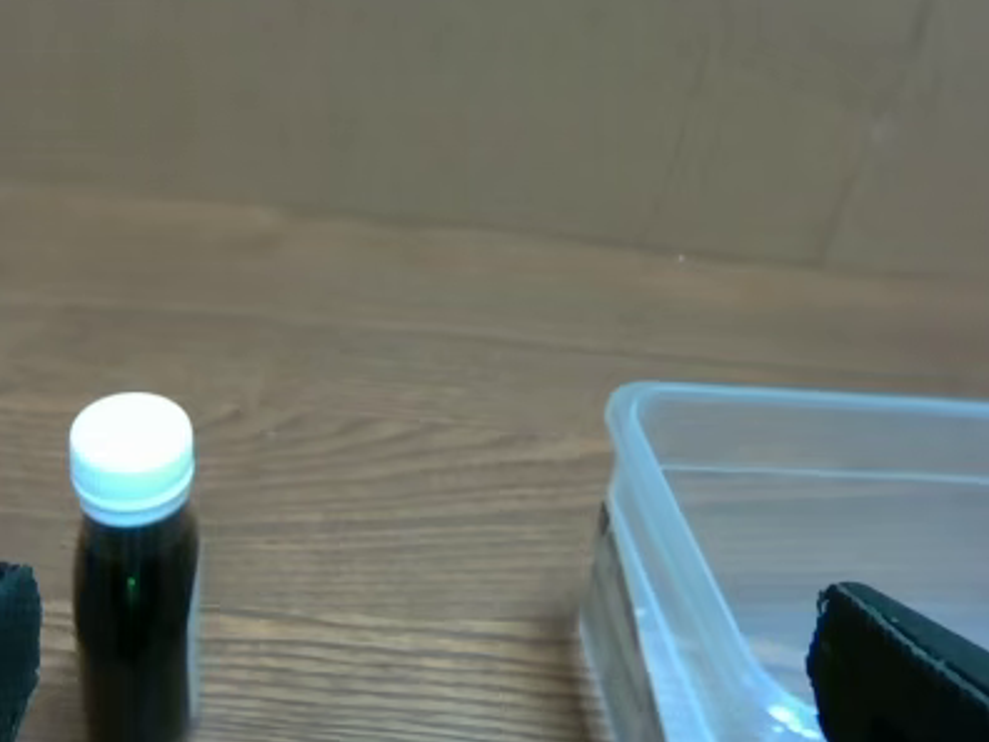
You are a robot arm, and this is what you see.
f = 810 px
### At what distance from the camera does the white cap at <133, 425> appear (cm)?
Depth: 20.4 cm.

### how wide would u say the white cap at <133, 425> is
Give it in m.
0.028 m, roughly.

